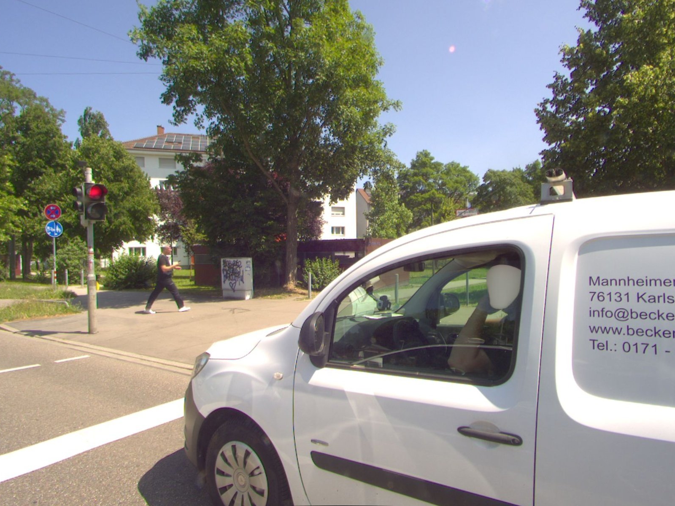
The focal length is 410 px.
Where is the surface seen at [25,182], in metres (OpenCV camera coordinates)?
(-24.81, -5.40, 33.10)

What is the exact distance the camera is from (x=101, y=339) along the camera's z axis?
8022 millimetres

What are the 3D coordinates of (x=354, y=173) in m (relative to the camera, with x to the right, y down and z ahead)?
(0.64, -2.98, 16.10)

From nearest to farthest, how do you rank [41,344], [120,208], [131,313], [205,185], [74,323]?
[41,344]
[74,323]
[131,313]
[205,185]
[120,208]

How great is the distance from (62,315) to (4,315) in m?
1.20

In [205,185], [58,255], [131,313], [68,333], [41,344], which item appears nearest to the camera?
[41,344]

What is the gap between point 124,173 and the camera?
29.6m

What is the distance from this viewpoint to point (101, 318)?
409 inches

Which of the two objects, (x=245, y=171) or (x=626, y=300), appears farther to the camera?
(x=245, y=171)

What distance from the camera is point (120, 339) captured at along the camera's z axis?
26.0 feet

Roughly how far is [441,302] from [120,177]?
3110 centimetres

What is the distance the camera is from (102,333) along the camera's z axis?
341 inches

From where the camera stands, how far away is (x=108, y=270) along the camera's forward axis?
19.7 meters

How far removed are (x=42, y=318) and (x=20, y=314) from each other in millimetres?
571

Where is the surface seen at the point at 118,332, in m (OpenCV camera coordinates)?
(-4.59, 1.59, 8.68)

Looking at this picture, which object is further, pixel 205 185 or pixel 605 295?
pixel 205 185

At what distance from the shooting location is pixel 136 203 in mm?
29510

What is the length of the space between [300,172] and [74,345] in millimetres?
10052

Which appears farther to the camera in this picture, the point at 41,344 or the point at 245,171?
the point at 245,171

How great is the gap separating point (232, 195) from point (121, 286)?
7.95m

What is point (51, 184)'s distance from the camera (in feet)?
104

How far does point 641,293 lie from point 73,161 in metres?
35.3

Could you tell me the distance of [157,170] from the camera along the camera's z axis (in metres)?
51.5
